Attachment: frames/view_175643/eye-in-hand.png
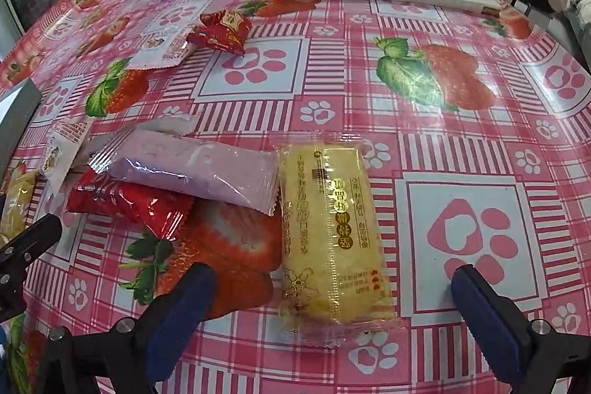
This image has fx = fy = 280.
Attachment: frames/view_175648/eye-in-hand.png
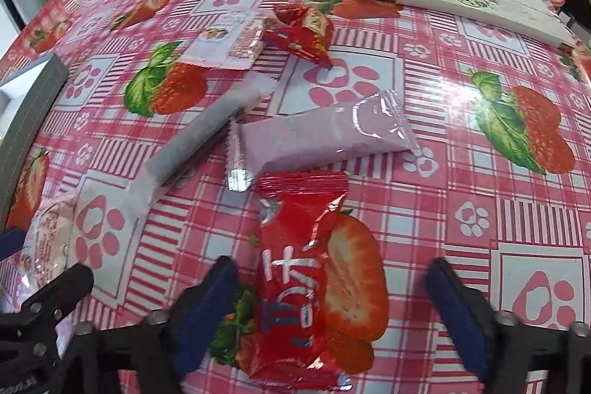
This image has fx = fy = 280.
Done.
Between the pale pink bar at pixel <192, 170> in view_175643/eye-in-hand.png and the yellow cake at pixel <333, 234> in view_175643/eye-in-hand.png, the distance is 6.7 cm.
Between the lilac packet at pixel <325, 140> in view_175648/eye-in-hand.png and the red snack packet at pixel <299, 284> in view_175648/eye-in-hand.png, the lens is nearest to the red snack packet.
